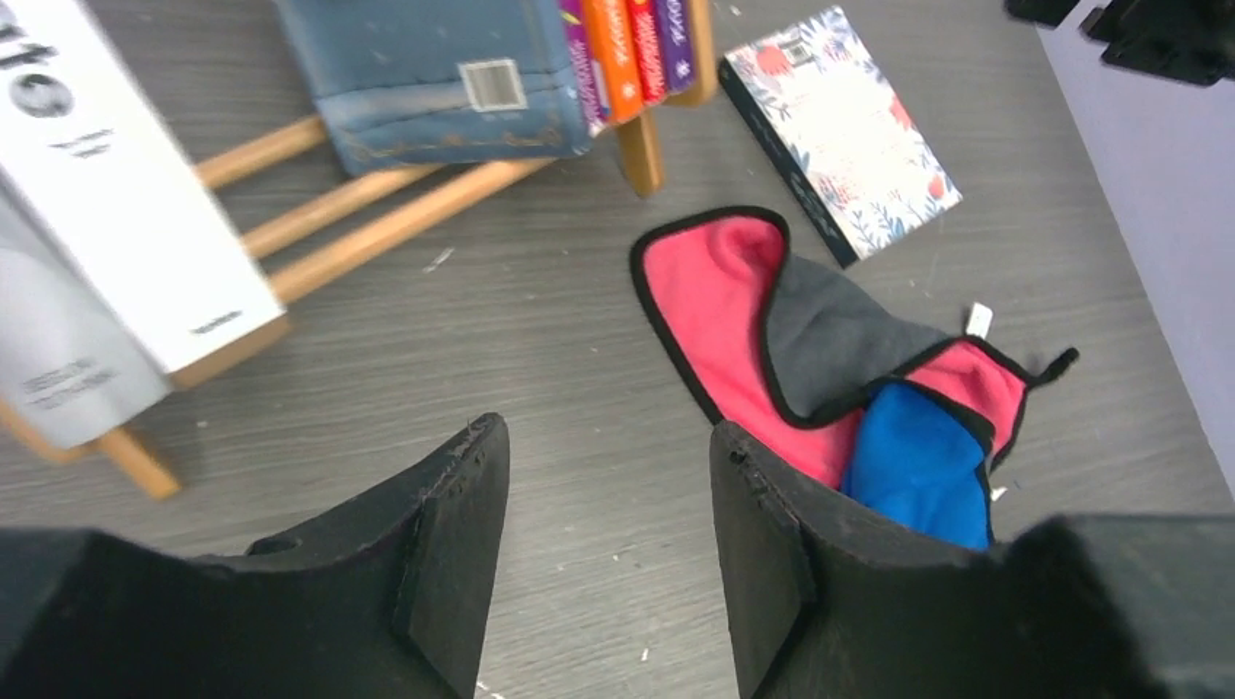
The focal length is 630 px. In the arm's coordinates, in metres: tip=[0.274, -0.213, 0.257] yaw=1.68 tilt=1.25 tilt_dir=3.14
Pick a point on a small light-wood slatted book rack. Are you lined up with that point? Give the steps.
Small light-wood slatted book rack: pixel (375, 239)
Spot straight below the gripper: (474, 523)
Offset right in the picture ≈ -0.068 m
Offset up in the picture ≈ 0.118 m
Picture right, in the arm's axes = (cos(yaw), sin(yaw)) = (cos(1.68), sin(1.68)) = (-0.109, 0.994)
Picture up, in the arm's axes = (-sin(yaw), cos(yaw)) = (-0.994, -0.109)
Move = offset right · picture right + offset up · picture up = -0.068 · (-0.109, 0.994) + 0.118 · (-0.994, -0.109) = (-0.110, -0.080) m
New position = tip + move = (0.274, -0.213) + (-0.110, -0.080) = (0.164, -0.293) m
Length of the move = √((-0.110)² + (-0.080)²) = 0.136 m
Lined up (within 0.02 m)? 0.136 ≥ 0.02, so no
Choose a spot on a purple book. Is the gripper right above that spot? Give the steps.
Purple book: pixel (683, 57)
Spot straight below the gripper: (474, 523)
Offset right in the picture ≈ 0.075 m
Offset up in the picture ≈ 0.234 m
Picture right, in the arm's axes = (cos(yaw), sin(yaw)) = (cos(1.68), sin(1.68)) = (-0.109, 0.994)
Picture up, in the arm's axes = (-sin(yaw), cos(yaw)) = (-0.994, -0.109)
Move = offset right · picture right + offset up · picture up = 0.075 · (-0.109, 0.994) + 0.234 · (-0.994, -0.109) = (-0.241, 0.049) m
New position = tip + move = (0.274, -0.213) + (-0.241, 0.049) = (0.033, -0.164) m
Length of the move = √((-0.241)² + 0.049²) = 0.246 m
Lined up (within 0.02 m)? 0.246 ≥ 0.02, so no
